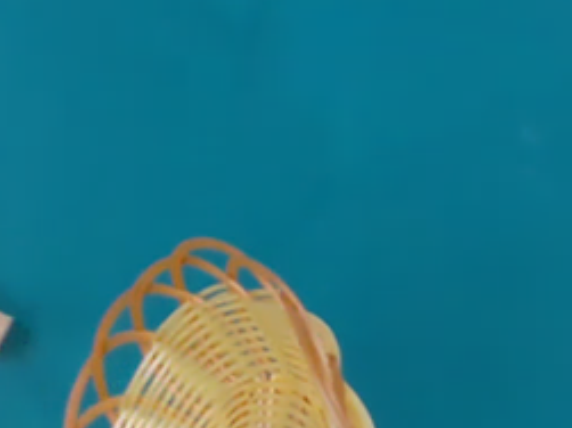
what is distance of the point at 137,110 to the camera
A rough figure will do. 19 inches
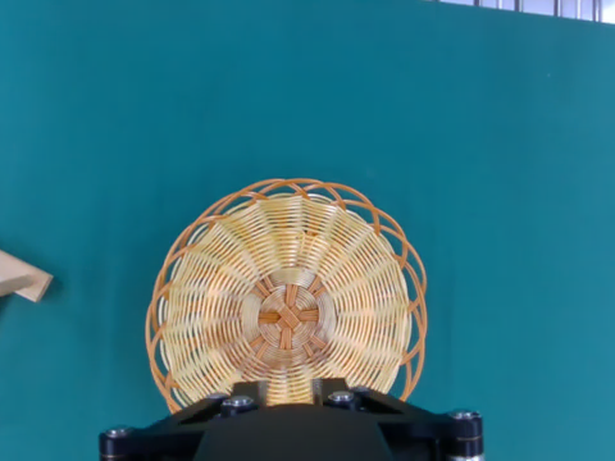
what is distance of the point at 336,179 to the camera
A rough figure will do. 19 inches
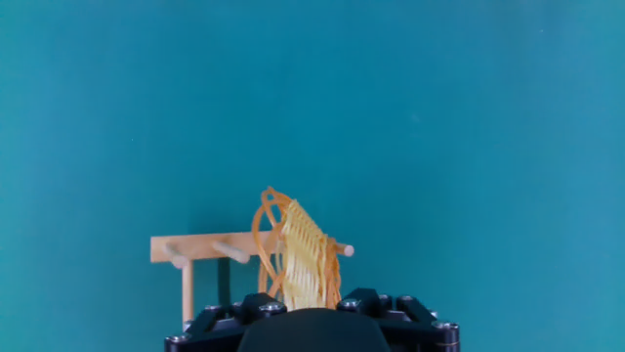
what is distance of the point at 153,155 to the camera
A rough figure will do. 17 inches
